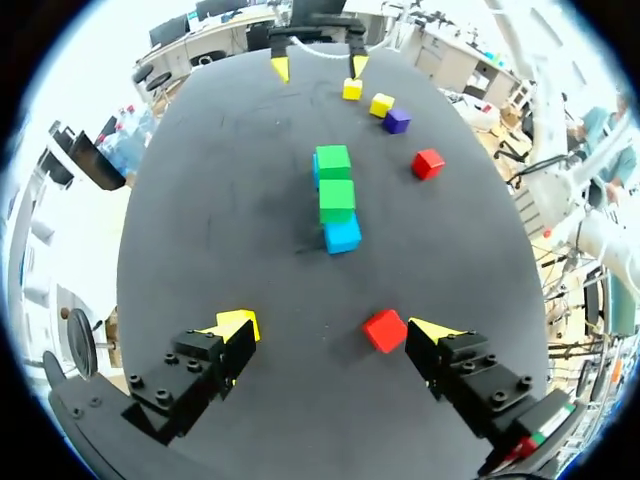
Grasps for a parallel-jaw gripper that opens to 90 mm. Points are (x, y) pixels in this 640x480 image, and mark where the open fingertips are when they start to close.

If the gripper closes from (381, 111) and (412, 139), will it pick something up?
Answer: No

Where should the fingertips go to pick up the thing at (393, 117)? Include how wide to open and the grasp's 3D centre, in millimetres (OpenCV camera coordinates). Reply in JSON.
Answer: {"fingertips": [[378, 118], [412, 131]], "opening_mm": 61, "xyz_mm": [107, -197, 293]}

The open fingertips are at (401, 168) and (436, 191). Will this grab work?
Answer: No

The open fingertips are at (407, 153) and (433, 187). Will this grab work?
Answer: Yes

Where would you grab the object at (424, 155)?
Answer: [[407, 160], [440, 181]]

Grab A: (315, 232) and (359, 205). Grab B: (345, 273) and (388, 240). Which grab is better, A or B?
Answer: A

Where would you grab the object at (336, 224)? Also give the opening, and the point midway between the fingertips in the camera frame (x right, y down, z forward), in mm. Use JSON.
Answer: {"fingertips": [[308, 223], [365, 214]], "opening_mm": 57, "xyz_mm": [7, -25, 204]}

